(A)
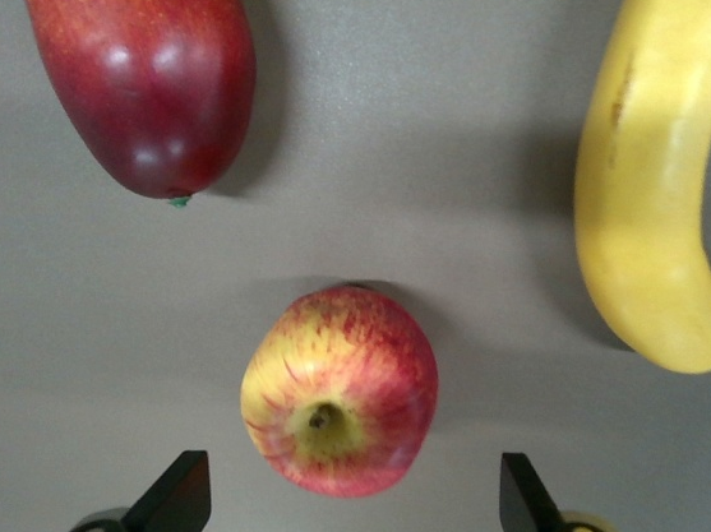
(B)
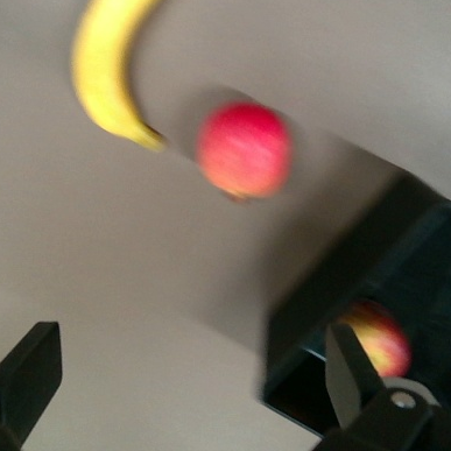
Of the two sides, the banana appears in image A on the right.
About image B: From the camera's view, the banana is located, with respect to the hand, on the left.
